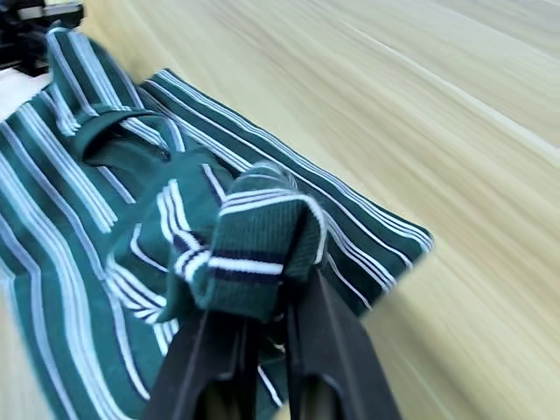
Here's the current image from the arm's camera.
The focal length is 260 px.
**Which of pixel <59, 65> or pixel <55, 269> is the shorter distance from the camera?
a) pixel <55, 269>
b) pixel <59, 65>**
a

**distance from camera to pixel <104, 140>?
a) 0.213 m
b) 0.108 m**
a

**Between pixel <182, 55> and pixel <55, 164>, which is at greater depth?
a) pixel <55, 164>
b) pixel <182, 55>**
b

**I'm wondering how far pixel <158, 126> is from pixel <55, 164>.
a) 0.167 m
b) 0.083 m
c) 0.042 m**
b

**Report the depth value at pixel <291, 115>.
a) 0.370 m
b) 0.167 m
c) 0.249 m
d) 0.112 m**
c

